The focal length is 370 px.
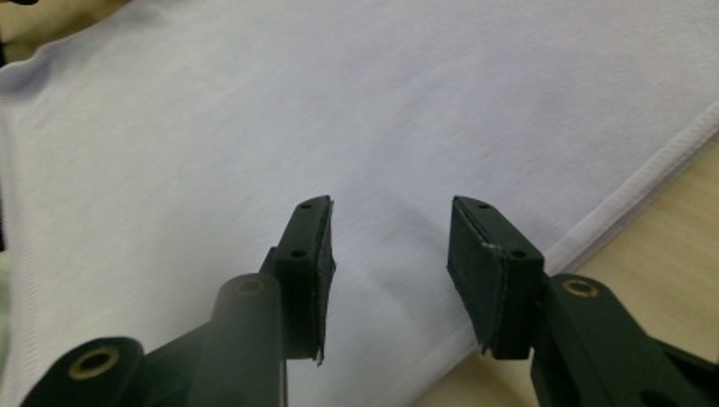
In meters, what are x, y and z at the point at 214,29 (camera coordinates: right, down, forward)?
(-0.104, -0.127, 0.265)

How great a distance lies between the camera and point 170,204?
19.5 cm

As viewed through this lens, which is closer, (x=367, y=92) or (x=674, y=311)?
(x=674, y=311)

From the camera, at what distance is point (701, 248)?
0.386 feet

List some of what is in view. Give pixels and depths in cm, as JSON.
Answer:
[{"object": "cloth", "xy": [255, 128], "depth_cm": 20.7}]

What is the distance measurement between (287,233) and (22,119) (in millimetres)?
317

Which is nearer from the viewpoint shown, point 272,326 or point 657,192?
point 272,326

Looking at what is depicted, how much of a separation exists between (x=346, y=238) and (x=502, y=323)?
90 mm

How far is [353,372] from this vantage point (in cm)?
13.1

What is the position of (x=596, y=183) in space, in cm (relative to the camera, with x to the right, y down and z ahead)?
(8.4, -0.7, 12.8)

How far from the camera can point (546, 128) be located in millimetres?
156

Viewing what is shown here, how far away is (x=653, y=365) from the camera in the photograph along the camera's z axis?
0.161 feet

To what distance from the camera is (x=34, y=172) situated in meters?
0.242

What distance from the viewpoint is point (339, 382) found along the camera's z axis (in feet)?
0.428

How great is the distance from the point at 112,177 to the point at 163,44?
0.119m

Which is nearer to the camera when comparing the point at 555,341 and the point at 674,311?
the point at 555,341

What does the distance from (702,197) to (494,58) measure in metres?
0.104

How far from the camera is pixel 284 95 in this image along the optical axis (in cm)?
21.3
